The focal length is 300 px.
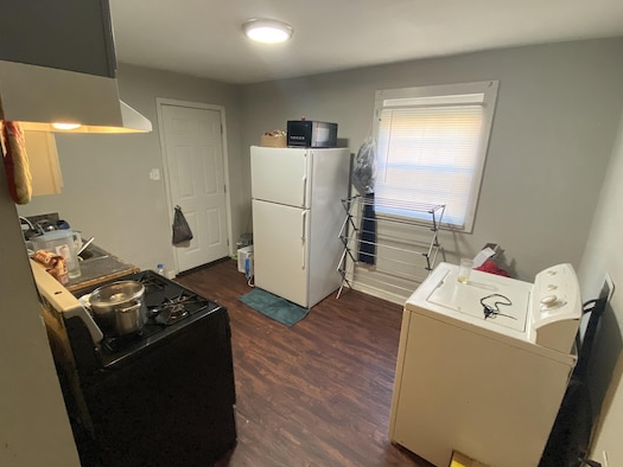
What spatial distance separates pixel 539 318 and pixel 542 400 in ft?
1.09

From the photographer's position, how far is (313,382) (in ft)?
6.97

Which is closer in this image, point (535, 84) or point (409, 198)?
point (535, 84)

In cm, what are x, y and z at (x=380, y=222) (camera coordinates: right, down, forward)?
(69, -12, 309)

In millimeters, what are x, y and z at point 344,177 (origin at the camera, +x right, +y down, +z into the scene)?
(333, -578, 3082)

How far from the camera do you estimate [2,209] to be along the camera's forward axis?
666mm

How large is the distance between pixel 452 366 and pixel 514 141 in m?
1.84

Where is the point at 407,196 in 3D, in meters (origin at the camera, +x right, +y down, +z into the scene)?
(0.91, -0.36, 2.91)

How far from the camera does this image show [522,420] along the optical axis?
1309 mm

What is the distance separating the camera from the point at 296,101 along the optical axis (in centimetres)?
337

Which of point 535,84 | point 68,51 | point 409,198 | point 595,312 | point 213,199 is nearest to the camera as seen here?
point 68,51

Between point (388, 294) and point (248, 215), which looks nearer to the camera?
point (388, 294)

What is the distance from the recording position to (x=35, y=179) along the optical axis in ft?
5.05

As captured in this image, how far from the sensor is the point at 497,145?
7.89 ft

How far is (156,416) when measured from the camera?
1.22 metres

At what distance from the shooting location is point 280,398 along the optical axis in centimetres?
197

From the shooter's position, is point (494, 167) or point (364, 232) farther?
point (364, 232)

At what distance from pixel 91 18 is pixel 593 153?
2823mm

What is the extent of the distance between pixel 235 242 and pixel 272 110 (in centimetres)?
183

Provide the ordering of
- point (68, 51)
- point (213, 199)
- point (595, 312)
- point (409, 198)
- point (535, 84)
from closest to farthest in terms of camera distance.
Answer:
point (68, 51) → point (595, 312) → point (535, 84) → point (409, 198) → point (213, 199)

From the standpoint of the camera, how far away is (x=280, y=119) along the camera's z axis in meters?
3.56

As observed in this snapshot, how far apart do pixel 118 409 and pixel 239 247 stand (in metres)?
2.88

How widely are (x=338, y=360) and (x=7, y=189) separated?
2201mm
